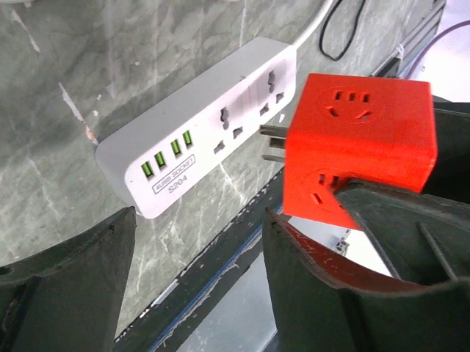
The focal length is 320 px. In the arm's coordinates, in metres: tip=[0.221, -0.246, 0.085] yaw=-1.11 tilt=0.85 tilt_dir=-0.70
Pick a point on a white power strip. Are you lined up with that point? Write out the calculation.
White power strip: pixel (167, 148)
Where the gripper would land, going straight down: (141, 177)
Gap right in the image: about 0.020 m
Gap up in the image: about 0.011 m
Image right, in the arm's axes = (cos(yaw), sin(yaw)) = (cos(-1.11), sin(-1.11)) = (0.445, -0.896)
Image up, in the arm's axes = (-sin(yaw), cos(yaw)) = (0.896, 0.445)
Move = gap right * image right + gap up * image up = 0.020 * (0.445, -0.896) + 0.011 * (0.896, 0.445) = (0.019, -0.013) m
New position = tip + move = (0.221, -0.246) + (0.019, -0.013) = (0.240, -0.259) m
Length of the move = sqrt(0.019^2 + (-0.013)^2) = 0.023 m
Lined up (within 0.02 m)? 0.023 >= 0.02, so no
